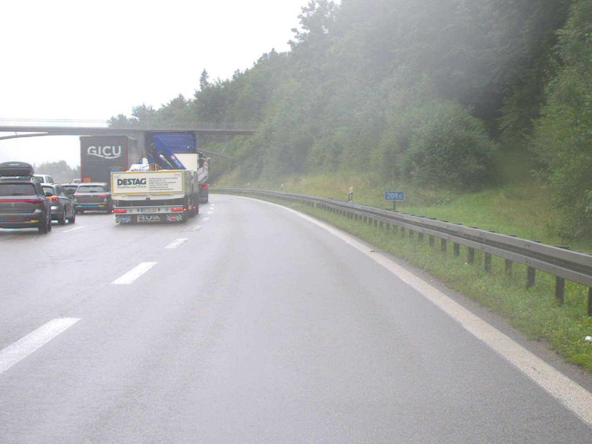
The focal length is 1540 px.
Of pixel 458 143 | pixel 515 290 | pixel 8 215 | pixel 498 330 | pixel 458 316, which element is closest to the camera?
pixel 498 330

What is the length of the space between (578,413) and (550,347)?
416cm

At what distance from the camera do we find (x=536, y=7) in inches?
2928

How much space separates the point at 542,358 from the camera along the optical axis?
43.6 feet

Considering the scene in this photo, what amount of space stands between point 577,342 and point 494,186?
204 ft

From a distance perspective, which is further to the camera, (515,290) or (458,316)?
(515,290)

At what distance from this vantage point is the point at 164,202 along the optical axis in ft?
180

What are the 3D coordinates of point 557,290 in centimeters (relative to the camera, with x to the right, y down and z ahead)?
(334, 88, 1962)

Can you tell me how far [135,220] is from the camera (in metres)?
53.9

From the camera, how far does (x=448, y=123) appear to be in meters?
75.6

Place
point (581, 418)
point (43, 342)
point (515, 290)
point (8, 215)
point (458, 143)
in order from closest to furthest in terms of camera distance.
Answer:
point (581, 418), point (43, 342), point (515, 290), point (8, 215), point (458, 143)

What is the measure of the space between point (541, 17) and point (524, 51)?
4.22 m

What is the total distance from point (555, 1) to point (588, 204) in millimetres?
30407

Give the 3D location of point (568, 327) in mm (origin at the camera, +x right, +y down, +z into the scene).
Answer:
(2650, 1015, 14903)

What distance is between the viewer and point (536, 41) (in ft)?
261

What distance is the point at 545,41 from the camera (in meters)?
72.6

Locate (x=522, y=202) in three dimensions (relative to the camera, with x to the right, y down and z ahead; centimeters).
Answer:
(1003, -86, 6797)

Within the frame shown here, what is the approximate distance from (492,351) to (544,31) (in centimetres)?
6106

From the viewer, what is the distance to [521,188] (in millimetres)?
71271

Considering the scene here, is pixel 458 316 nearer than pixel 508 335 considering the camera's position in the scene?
No

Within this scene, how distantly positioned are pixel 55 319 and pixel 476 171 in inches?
2333

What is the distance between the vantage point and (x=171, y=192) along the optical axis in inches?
2118

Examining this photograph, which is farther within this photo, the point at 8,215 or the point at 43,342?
the point at 8,215
